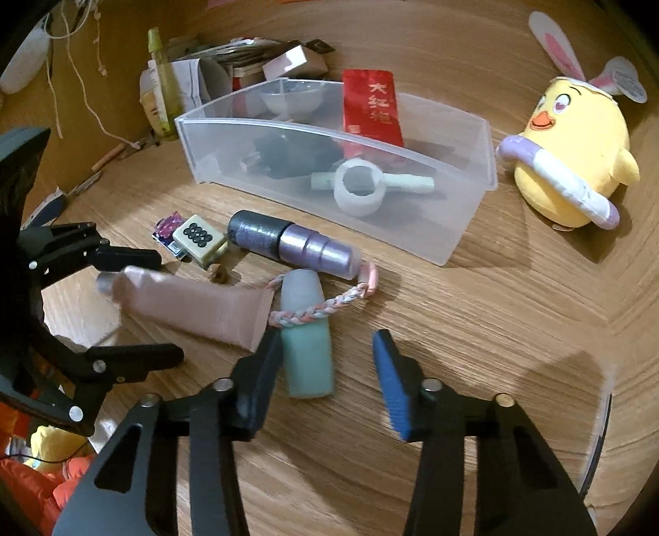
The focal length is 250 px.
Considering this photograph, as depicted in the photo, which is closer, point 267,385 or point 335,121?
point 267,385

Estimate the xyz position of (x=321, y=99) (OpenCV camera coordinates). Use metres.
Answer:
(-0.005, -0.213, 0.259)

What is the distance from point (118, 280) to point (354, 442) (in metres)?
0.170

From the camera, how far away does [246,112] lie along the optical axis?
24.1 centimetres

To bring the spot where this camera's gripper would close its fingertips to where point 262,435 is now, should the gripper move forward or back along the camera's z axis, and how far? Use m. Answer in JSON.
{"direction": "back", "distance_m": 0.026}

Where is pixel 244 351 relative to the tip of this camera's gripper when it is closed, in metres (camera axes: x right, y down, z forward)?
(-0.046, 0.007, 0.002)

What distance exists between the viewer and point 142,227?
0.656 feet

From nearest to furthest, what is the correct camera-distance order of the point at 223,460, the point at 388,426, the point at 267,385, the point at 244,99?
the point at 223,460 → the point at 267,385 → the point at 388,426 → the point at 244,99

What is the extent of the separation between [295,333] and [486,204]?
22.6 cm

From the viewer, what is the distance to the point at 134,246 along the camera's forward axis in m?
0.184

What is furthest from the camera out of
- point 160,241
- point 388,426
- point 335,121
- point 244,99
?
point 335,121

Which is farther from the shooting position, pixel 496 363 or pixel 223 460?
pixel 496 363

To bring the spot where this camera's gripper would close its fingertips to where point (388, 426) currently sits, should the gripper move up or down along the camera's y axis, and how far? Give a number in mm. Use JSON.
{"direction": "down", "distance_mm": 39}

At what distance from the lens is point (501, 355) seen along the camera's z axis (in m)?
0.124

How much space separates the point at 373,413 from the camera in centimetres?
11.1

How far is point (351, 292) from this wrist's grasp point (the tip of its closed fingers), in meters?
0.030

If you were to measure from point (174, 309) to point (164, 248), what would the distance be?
0.082 metres

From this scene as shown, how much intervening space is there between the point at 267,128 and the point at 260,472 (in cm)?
20.1

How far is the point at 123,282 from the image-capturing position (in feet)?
0.420

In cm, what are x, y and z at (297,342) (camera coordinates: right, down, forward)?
(-1.4, 3.4, 12.2)

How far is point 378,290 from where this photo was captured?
15.6cm

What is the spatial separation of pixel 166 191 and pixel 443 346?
0.301m

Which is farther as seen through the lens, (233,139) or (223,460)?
(233,139)

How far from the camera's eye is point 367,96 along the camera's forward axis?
0.214m

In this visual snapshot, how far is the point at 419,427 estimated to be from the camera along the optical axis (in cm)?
6.1

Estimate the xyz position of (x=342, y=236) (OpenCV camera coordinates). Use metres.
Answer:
(0.013, -0.027, 0.185)

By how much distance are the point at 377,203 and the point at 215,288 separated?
0.364 feet
